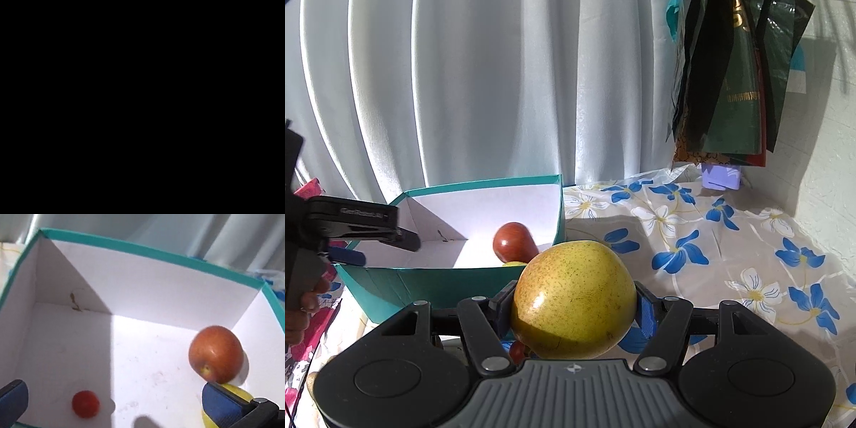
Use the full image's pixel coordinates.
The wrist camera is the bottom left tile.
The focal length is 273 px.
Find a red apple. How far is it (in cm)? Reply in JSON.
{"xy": [215, 352], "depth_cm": 27.5}
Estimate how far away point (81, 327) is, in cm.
33.3
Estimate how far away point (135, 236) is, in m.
0.481
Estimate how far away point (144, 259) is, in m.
0.298
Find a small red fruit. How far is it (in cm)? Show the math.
Position in the image: (86, 404)
Opposite edges: (71, 404), (100, 404)
Span in pixels = 100 - 71 = 29 px
Real span: about 2.8 cm
Distance from the camera = focal length * real span / span in pixels = 273 * 2.8 / 29 = 26.4 cm
